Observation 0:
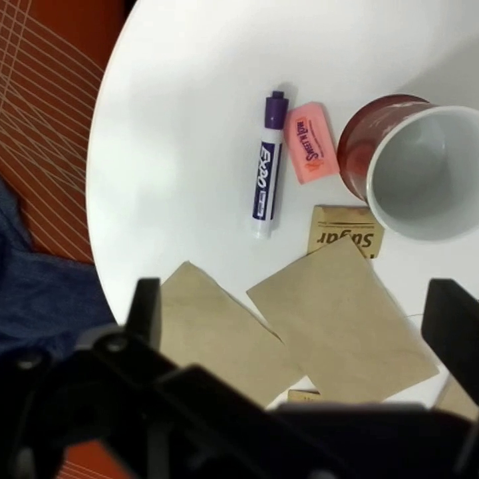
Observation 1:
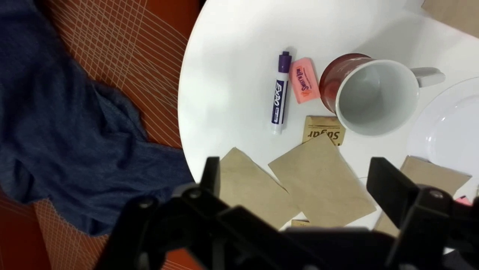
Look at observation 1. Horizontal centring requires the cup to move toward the left.
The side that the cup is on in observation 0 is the right.
